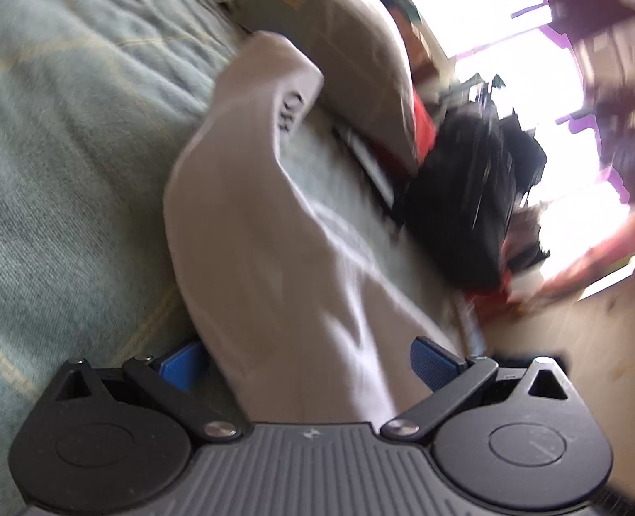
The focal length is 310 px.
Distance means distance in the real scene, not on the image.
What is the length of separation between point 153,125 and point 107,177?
0.055 meters

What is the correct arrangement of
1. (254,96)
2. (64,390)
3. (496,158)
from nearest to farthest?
(64,390), (254,96), (496,158)

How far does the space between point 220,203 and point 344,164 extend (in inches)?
12.72

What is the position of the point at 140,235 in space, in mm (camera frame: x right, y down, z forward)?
(-78, -10, 121)

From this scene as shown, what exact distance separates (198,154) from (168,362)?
9.6 cm

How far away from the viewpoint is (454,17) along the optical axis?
5.313 ft

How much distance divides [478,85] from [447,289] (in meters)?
1.652

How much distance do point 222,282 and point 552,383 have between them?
0.133 metres

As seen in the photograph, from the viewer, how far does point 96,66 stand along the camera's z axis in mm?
119

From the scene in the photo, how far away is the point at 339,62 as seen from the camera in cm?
42.5

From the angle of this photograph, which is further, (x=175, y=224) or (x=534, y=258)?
(x=534, y=258)

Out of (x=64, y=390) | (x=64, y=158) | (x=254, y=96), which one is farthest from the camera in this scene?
(x=254, y=96)

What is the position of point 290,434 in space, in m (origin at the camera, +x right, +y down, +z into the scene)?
(-0.006, 0.039, 0.060)

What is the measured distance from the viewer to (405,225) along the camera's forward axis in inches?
23.45

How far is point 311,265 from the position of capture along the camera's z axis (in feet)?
0.492

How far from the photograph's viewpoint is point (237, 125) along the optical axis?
13.8cm

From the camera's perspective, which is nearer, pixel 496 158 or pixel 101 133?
pixel 101 133

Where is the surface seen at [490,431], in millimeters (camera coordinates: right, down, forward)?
(40, 39, 55)

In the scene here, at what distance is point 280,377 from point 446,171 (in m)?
0.548

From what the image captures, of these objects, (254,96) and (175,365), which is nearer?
(175,365)

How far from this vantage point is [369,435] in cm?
5.9

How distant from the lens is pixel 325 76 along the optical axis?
1.416 ft

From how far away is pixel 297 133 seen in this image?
1.099ft
